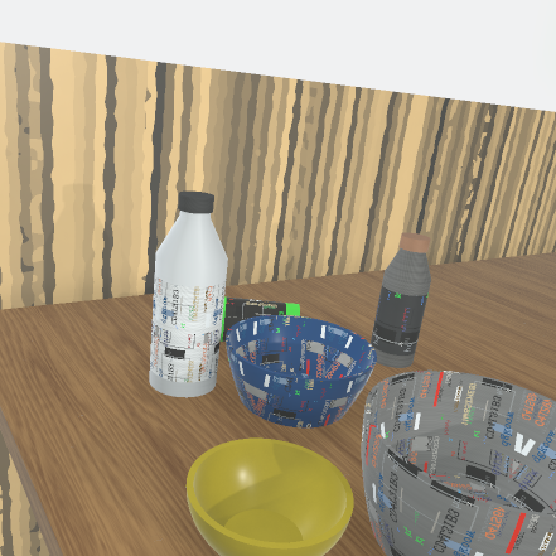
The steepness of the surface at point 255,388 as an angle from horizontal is 72 deg.
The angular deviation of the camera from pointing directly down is 72 deg.
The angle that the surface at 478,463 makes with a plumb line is 18 deg.
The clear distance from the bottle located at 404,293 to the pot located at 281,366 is 69 mm.
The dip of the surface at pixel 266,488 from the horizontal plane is 52 deg.
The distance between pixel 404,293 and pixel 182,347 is 242 mm.
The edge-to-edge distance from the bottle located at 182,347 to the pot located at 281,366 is 6 mm.
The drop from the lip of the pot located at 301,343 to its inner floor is 53 mm.
